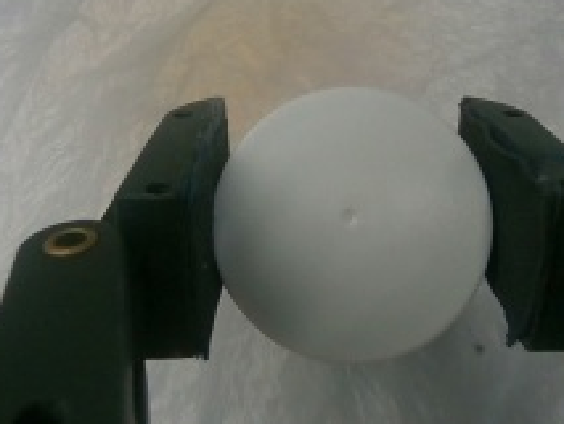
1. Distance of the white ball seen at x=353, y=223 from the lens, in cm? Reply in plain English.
The distance between the lens and the white ball seen at x=353, y=223 is 7.4 cm.
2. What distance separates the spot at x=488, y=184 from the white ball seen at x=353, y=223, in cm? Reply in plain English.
From the spot at x=488, y=184 to the white ball seen at x=353, y=223 it is 2.1 cm.
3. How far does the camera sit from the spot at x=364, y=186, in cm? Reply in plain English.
From the lens, the spot at x=364, y=186 is about 7.5 cm away.
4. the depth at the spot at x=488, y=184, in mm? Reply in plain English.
The spot at x=488, y=184 sits 79 mm from the camera.
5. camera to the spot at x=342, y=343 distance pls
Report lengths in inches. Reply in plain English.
From where the picture was taken, the spot at x=342, y=343 is about 3.0 in away.
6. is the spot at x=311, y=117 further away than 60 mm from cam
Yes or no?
yes
